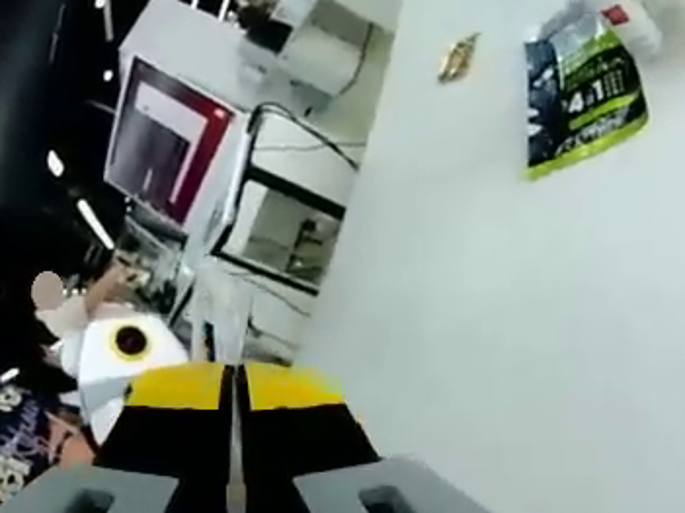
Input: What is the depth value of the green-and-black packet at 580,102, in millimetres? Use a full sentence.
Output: The z-distance from the camera to the green-and-black packet at 580,102 is 260 millimetres.
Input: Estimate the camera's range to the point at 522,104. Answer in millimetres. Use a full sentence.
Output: The camera is separated from the point at 522,104 by 331 millimetres.
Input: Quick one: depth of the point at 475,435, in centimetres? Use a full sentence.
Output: Along the camera's viewing axis, the point at 475,435 is 24.9 centimetres out.
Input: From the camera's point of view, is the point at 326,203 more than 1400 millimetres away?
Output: No
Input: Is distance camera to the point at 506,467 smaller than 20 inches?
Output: Yes
